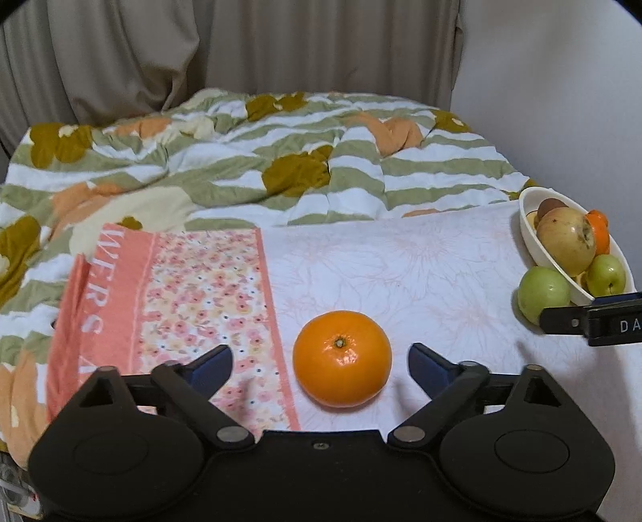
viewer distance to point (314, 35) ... 0.923 m
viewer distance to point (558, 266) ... 0.221 m
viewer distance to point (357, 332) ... 0.164 m
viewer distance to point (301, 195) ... 0.593 m
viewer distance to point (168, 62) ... 0.750 m
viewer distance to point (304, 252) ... 0.263 m
